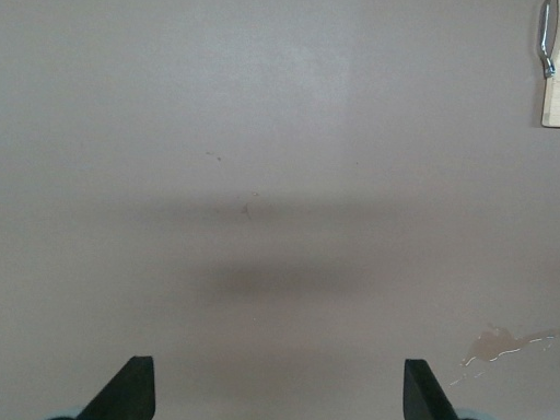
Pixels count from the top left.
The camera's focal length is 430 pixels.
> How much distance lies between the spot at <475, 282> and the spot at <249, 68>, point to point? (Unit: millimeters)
It's about 407mm.
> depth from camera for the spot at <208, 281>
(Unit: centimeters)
Around 55.8cm.
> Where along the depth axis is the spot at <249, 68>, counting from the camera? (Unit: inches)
That's 20.0in.
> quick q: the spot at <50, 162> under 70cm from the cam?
Yes
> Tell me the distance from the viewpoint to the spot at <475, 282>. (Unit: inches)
Somewhere near 22.0in.
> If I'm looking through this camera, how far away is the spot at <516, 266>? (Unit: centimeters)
Roughly 55.5cm from the viewpoint.
